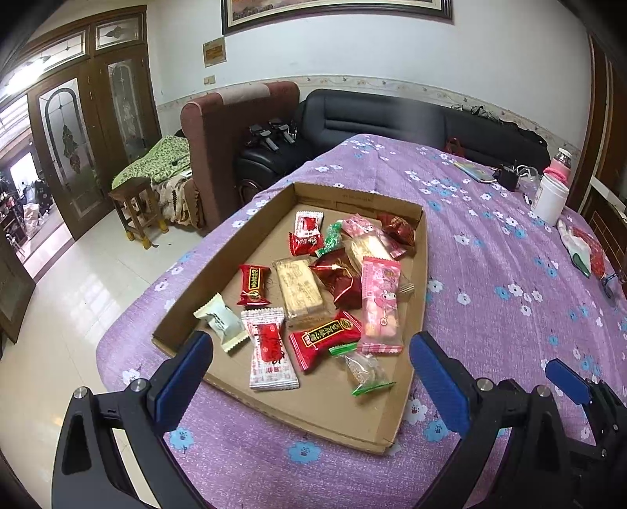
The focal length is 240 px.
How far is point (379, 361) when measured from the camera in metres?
0.19

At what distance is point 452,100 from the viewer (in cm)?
116.7

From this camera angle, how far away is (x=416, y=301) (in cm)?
21.4

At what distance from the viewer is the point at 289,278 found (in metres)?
0.25

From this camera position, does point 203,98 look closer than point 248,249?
No

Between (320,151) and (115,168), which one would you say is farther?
(115,168)

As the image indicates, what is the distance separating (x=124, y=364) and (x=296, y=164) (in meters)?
1.38

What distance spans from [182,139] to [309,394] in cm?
262.2

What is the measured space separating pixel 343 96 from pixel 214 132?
90.2cm

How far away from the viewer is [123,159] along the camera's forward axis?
6.694 ft

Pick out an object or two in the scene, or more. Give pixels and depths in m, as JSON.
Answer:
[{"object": "beige biscuit pack", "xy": [299, 288], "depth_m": 0.240}, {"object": "pink packet", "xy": [381, 304], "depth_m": 0.203}, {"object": "shallow cardboard tray", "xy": [417, 298], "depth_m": 0.216}, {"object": "brown armchair", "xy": [220, 129], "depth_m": 1.102}, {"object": "black sofa", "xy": [392, 118], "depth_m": 1.275}]

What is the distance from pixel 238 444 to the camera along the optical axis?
0.452 ft

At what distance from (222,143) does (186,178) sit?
42.0 cm

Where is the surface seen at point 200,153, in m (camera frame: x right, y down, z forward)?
(-0.615, -0.607, 1.137)

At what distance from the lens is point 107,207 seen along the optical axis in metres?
2.01

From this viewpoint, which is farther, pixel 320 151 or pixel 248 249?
pixel 320 151

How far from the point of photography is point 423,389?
0.566ft

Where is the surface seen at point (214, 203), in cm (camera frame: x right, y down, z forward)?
(-59.5, -36.3, 136.3)
